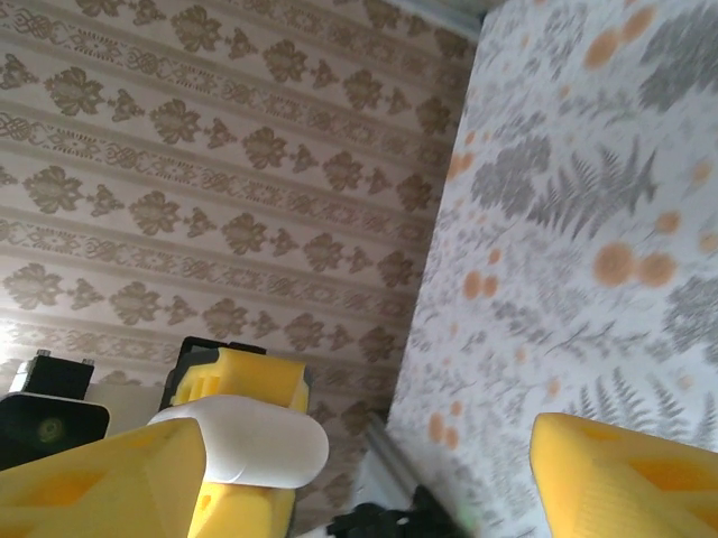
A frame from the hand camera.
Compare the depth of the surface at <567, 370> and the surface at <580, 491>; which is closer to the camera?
The surface at <580, 491>
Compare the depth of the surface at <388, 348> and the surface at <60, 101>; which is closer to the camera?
The surface at <60, 101>
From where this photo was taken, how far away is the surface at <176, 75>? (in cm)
Approximately 65.0 cm
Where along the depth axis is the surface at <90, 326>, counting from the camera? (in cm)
Approximately 65.2 cm
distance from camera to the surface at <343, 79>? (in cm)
Approximately 72.9 cm
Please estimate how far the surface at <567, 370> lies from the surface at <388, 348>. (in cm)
Approximately 42.3 cm
